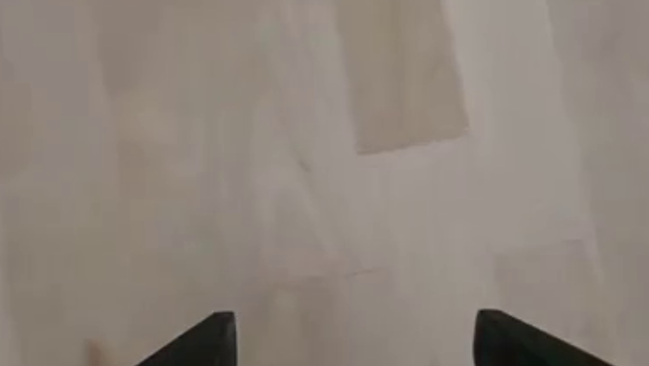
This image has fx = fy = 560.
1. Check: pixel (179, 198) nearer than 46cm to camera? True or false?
true
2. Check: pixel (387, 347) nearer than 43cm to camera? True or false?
true
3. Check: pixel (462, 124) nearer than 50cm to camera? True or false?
true
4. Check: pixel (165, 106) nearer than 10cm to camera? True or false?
false
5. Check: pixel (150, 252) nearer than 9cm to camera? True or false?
false
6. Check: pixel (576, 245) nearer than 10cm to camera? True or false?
false
